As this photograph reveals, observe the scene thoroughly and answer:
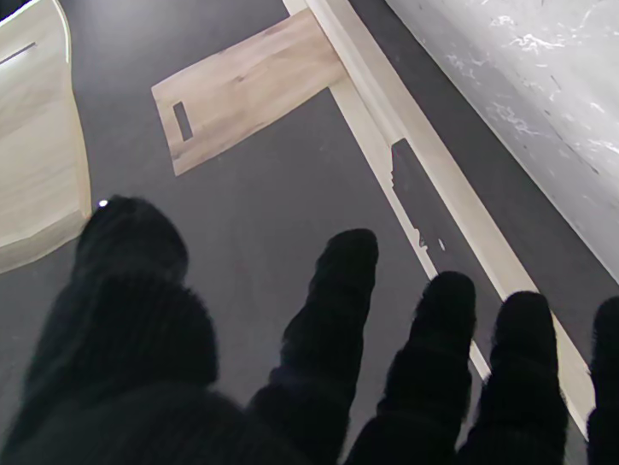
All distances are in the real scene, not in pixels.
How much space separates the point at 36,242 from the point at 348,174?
1.626 feet

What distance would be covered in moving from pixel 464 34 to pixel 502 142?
11.9 cm

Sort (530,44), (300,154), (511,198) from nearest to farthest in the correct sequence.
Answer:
(530,44)
(511,198)
(300,154)

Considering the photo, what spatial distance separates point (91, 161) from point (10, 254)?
184 millimetres

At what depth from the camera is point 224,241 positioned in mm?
648

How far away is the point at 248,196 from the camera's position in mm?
660

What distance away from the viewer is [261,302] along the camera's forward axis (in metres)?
0.595

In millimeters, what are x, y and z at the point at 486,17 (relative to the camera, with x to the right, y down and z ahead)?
(137, -166, 345)

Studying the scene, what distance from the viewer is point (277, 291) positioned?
0.593m

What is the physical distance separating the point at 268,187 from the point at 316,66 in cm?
21.0

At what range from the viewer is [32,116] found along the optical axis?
869 mm

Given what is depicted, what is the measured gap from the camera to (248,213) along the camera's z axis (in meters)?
0.651

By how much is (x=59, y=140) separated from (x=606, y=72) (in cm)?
82.7

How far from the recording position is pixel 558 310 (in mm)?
465

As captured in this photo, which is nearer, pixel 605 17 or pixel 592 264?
pixel 605 17

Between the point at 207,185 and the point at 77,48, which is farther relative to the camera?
the point at 77,48

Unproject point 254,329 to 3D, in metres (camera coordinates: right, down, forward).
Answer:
(-0.066, 0.118, 0.584)

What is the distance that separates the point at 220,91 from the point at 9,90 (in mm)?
458

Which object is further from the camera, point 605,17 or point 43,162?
point 43,162

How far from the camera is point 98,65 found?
86.8cm

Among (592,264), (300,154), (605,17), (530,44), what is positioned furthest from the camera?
(300,154)

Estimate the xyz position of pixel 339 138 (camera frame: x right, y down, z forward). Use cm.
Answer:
(4.3, -13.3, 64.8)

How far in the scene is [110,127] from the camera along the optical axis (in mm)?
798
